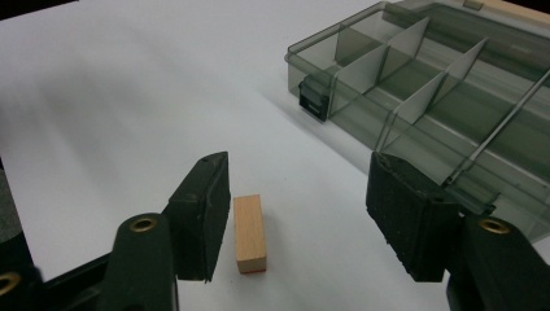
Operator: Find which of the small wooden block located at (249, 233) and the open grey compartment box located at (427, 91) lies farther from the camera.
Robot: the open grey compartment box
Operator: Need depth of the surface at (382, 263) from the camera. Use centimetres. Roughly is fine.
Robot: around 16 centimetres
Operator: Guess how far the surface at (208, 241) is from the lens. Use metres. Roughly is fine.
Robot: around 0.07 metres
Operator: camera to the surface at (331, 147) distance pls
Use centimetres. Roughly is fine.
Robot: around 21 centimetres
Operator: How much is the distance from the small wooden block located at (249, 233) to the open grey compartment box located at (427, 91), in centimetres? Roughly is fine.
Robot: around 15 centimetres
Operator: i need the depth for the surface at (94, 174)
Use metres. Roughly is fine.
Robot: around 0.20 metres
